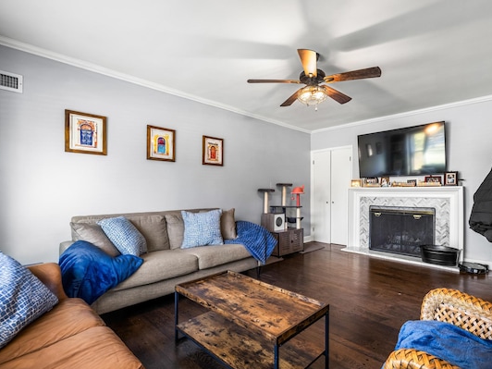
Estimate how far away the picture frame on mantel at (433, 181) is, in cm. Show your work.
Edge pixels: (423, 180), (442, 180)
Real size ≈ 30.5 cm
Size in pixels = 442 - 423 = 19 px
Focal length ≈ 260 px
Distance from the camera = focal length · real size / size in pixels = 260 · 30.5 / 19 = 417.4 cm
